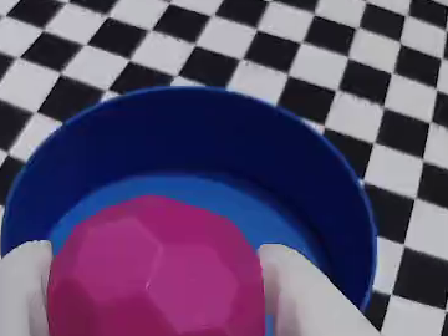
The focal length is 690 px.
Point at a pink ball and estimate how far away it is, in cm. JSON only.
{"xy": [154, 299], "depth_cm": 9.8}
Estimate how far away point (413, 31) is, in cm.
29.1
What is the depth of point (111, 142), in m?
0.21
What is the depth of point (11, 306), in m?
0.10
